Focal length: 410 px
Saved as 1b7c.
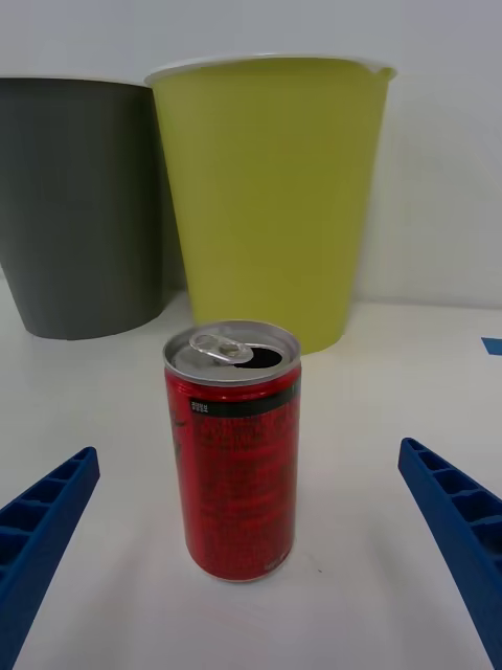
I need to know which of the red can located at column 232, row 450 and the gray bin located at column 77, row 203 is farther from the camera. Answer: the gray bin
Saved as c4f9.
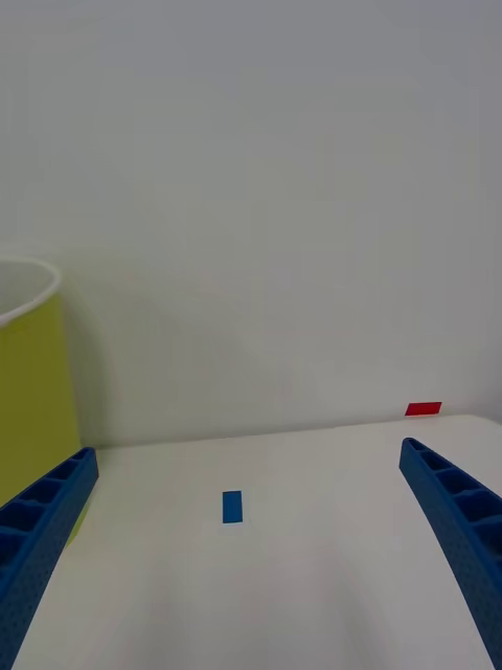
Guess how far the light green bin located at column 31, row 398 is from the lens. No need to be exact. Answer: 29 cm
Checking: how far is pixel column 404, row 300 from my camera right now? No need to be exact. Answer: 44 cm
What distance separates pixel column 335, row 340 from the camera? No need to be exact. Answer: 45 cm
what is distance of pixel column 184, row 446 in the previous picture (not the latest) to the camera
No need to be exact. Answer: 15 cm
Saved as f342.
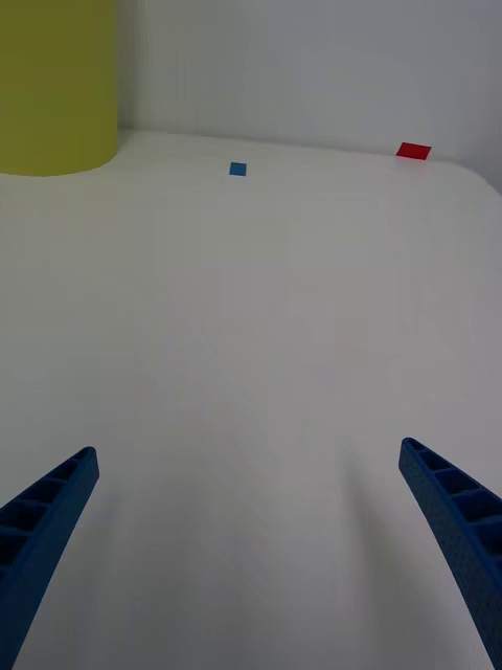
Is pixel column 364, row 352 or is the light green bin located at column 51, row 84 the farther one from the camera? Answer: the light green bin located at column 51, row 84
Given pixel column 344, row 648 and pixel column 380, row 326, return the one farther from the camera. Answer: pixel column 380, row 326
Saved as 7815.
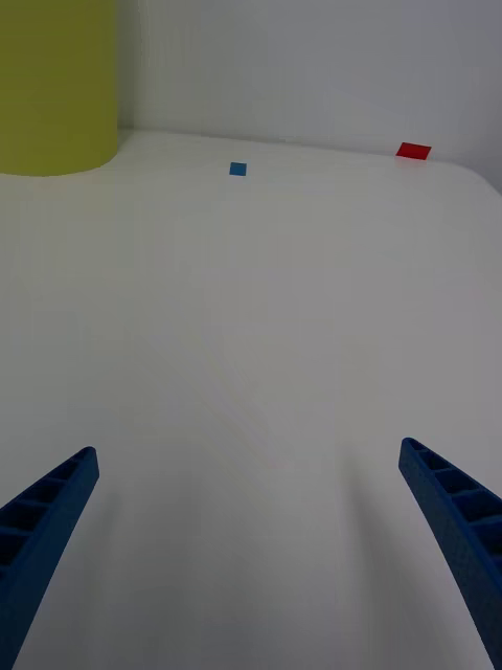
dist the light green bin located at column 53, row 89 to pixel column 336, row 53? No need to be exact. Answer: 33 cm
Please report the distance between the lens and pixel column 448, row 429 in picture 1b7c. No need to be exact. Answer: 27 cm
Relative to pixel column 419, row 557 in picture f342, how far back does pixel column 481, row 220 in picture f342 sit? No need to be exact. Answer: 27 cm
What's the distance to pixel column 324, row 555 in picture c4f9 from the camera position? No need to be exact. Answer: 35 cm
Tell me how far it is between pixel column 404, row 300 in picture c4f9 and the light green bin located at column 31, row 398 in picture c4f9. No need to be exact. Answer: 37 cm
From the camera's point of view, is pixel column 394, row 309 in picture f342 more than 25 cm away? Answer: yep
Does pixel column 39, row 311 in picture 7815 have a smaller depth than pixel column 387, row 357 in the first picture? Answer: yep
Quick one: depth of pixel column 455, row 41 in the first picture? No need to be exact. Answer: 38 cm
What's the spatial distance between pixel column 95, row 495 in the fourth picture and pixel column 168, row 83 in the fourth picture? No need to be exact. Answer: 51 cm
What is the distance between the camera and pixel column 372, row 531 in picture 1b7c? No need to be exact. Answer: 20 cm
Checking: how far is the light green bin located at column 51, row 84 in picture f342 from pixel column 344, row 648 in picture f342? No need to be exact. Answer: 45 cm
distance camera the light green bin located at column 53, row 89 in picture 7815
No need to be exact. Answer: 36 cm
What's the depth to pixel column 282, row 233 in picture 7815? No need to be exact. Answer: 38 cm
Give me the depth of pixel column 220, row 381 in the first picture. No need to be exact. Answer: 13 cm
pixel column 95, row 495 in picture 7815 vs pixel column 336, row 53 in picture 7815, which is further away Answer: pixel column 336, row 53 in picture 7815
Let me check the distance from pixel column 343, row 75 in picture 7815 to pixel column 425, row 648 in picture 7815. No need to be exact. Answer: 57 cm
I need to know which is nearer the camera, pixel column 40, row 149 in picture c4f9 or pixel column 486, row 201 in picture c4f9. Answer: pixel column 40, row 149 in picture c4f9
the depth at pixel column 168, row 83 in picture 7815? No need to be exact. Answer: 51 cm
